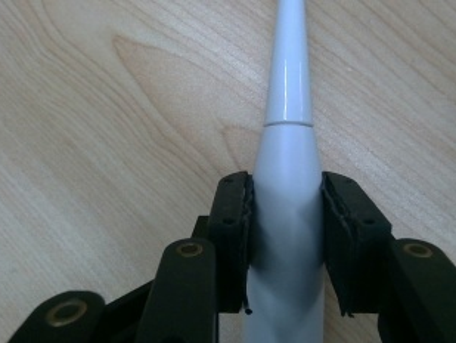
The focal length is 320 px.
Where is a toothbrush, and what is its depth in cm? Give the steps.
Position in the image: (285, 194)
Edge pixels: (253, 176), (321, 178)
Apparent size = √((321 − 253)² + (178 − 176)²) = 68 px
True size ≈ 1.9 cm
Distance from the camera = focal length × true size ÷ apparent size = 320 × 1.9 ÷ 68 = 8.9 cm
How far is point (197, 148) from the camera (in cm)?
11.8
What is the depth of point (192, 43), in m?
0.120
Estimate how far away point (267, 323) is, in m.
0.081
